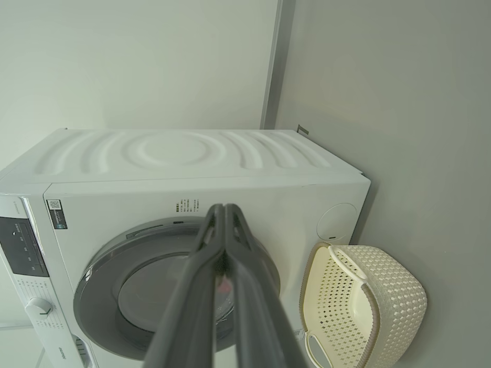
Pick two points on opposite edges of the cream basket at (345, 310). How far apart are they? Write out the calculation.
Physical size: about 24.9 cm
Opposite edges: (299, 307), (422, 317)
Size in the image = sqrt((422 - 299)^2 + (317 - 307)^2) = 123 px
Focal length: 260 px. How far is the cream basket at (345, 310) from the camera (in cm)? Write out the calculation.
Distance from the camera = focal length * physical size / size in the image = 260 * 24.9 / 123 = 52.6 cm
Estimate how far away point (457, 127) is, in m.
0.366
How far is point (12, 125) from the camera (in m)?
0.801
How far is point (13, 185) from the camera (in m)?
0.422
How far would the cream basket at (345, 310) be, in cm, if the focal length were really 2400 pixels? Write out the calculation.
Distance from the camera = focal length * physical size / size in the image = 2400 * 24.9 / 123 = 485.9 cm
